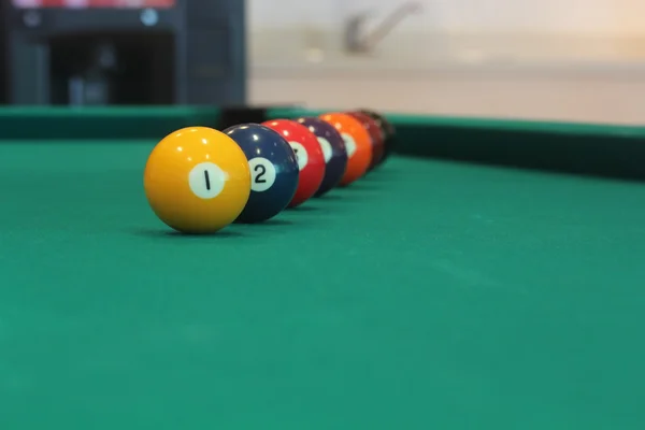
Q1. Would a 0.03 m slot accommodate the yellow billiard ball at 197,180 widthwise?
A1. No.

Q2. Estimate the physical length of the blue billiard ball at 266,171 from the picture. Reply in plain English.
A2. Around 0.055 m, longest side.

Q3. What would a ruler say the red billiard ball at 303,157 is, lengthwise? Reply in plain English.
A3. I'd put the red billiard ball at 303,157 at 0.049 m.

Q4. Distance of the yellow billiard ball at 197,180 from the lens? Reply in plain English.
A4. I'd say 0.828 m.

